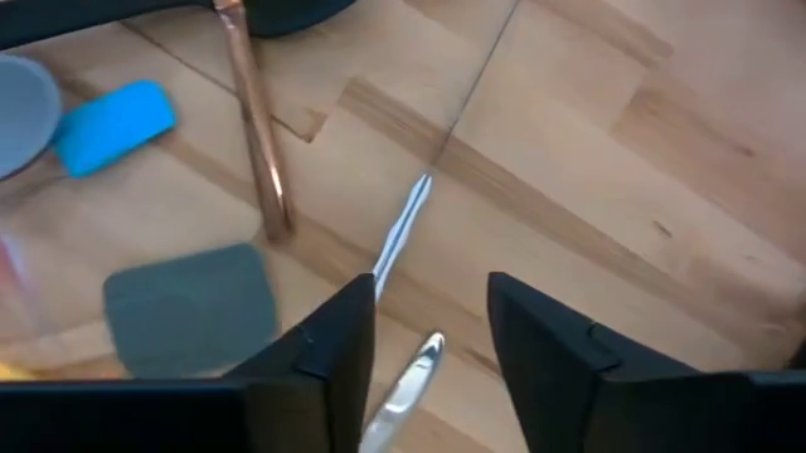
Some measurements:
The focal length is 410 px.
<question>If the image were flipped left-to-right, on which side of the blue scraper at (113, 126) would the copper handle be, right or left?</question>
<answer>left</answer>
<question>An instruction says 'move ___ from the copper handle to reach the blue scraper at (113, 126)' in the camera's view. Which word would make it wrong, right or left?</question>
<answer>right</answer>
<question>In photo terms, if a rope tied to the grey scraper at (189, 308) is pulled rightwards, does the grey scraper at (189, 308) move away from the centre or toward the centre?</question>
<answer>toward the centre</answer>
